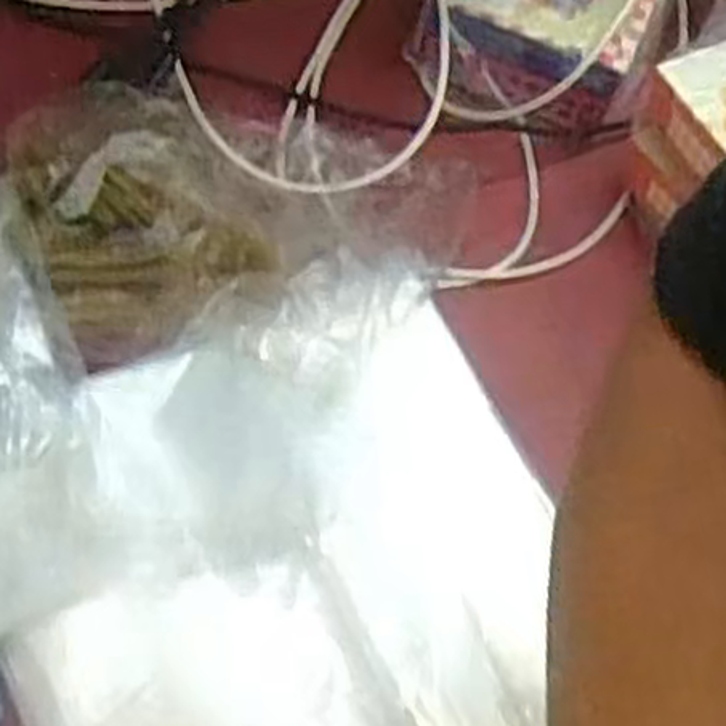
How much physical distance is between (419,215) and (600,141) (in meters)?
0.114

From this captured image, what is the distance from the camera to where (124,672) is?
0.537 m

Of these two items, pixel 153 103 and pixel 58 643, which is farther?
pixel 153 103

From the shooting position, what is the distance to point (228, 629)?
559mm

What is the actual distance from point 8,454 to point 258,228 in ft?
0.570

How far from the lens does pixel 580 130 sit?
70.7cm

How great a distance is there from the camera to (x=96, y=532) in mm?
542

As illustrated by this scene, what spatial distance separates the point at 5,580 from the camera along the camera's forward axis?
1.742 feet

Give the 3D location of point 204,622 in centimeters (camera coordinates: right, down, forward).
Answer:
(-7.0, 11.2, 55.8)

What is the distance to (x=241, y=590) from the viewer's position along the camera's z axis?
568mm

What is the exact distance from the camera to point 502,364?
25.59 inches

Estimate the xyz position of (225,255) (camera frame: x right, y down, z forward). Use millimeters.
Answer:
(-69, -54, 626)

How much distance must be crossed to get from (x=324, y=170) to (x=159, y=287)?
0.387ft

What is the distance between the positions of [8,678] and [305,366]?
0.604ft

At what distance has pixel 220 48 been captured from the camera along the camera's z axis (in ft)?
2.333

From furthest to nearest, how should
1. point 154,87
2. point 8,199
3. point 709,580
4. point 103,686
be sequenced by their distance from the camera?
1. point 154,87
2. point 8,199
3. point 103,686
4. point 709,580

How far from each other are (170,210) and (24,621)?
0.707 ft

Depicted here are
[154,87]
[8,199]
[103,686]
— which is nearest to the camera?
[103,686]

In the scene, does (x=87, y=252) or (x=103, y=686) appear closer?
(x=103, y=686)

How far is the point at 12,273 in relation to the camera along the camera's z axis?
582 millimetres

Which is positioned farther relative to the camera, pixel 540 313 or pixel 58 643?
pixel 540 313

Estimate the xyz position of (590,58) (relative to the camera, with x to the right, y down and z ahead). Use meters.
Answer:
(0.121, -0.163, 0.674)

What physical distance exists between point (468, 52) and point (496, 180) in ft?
0.254
